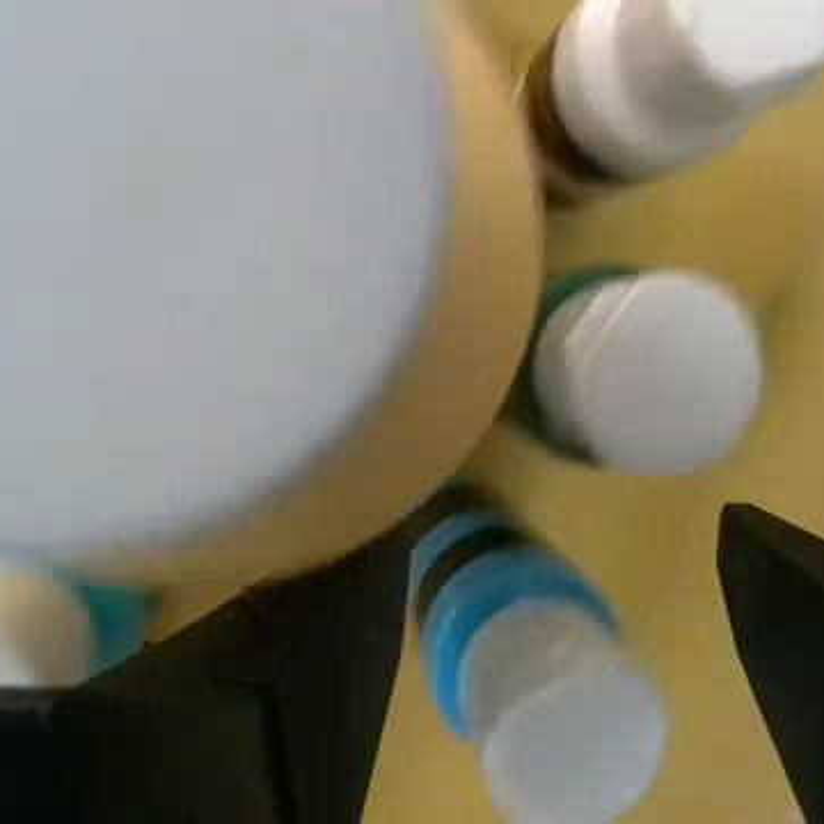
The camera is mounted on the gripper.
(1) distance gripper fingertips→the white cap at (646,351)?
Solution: 32 millimetres.
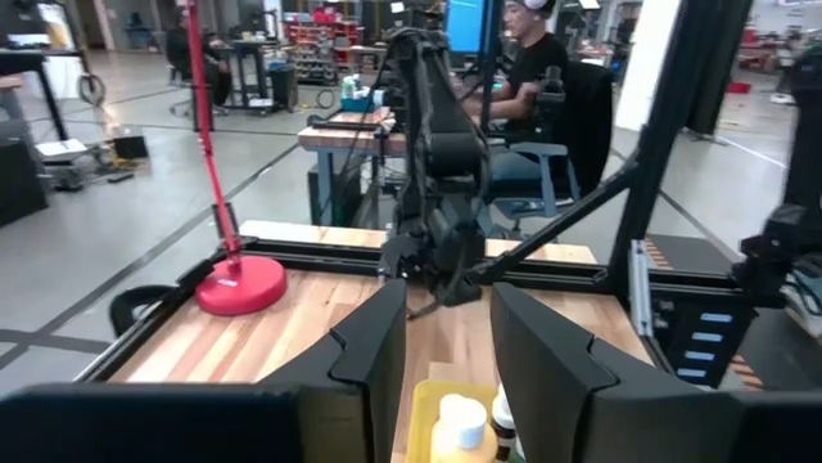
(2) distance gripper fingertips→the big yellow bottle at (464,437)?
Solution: 228 millimetres.
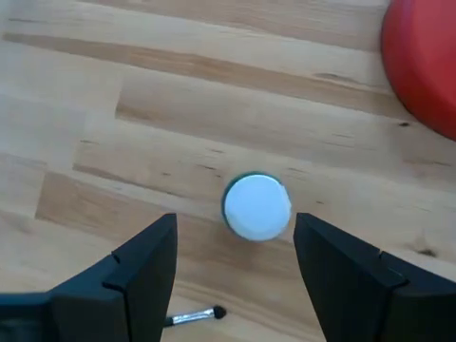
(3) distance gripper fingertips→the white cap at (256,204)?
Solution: 20 millimetres.
